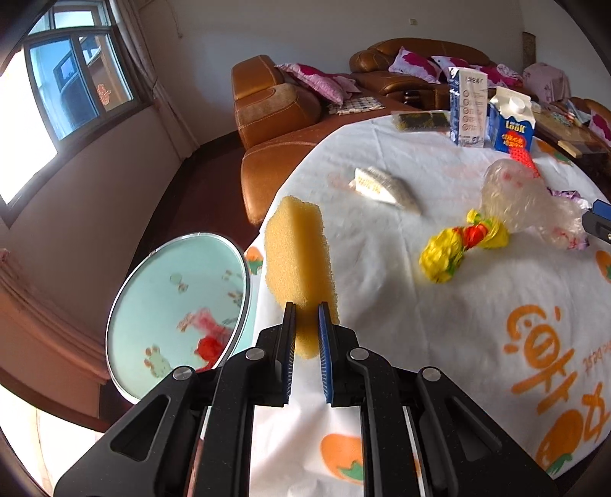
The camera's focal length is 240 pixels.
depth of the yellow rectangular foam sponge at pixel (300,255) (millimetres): 123
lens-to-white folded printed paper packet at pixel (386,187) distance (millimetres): 217
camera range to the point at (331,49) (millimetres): 1806
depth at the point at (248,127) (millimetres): 1005
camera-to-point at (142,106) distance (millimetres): 1420
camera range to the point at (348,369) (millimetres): 73
